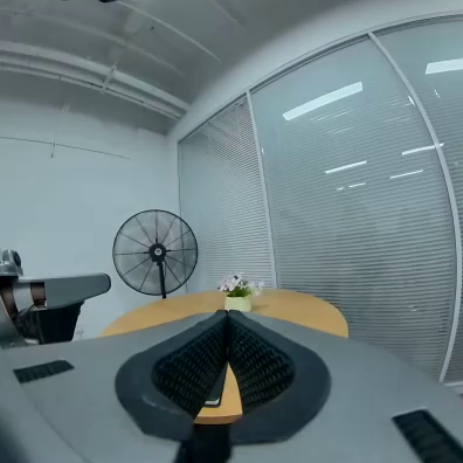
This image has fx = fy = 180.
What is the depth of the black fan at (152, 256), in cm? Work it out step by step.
True size ~ 76.6 cm
Edges: (136, 289), (174, 214)
Size in pixels = sqrt((174 - 136)**2 + (289 - 214)**2) = 84 px
Depth = focal length * true size / size in pixels = 180 * 76.6 / 84 = 164.1 cm
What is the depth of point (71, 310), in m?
0.155
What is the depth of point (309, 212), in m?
1.055
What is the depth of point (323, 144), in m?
0.990
